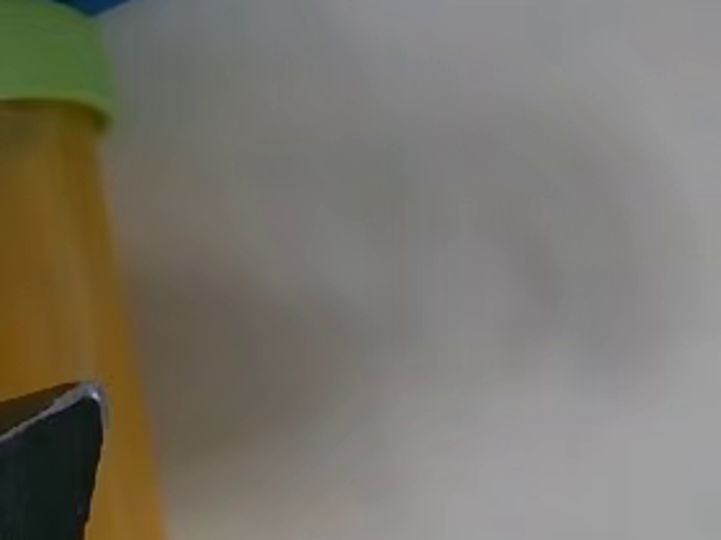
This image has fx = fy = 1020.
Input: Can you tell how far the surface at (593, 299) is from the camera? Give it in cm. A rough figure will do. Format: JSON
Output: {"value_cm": 13}
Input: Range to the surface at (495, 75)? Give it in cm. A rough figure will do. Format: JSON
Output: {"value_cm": 13}
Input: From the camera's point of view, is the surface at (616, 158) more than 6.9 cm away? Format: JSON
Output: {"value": true}
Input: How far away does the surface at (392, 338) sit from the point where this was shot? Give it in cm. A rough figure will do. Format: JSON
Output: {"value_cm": 13}
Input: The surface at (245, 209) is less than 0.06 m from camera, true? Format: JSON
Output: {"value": false}
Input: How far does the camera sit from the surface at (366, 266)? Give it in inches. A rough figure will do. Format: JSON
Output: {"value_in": 5}
